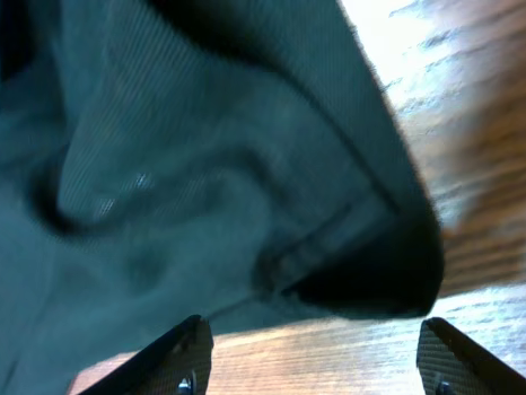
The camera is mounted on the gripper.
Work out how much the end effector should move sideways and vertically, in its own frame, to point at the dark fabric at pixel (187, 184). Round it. Left: 0.04 metres / up: 0.03 metres.
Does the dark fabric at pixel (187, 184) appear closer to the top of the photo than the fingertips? Yes.
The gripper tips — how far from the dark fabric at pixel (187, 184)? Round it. 0.06 metres.
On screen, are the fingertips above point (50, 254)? No.
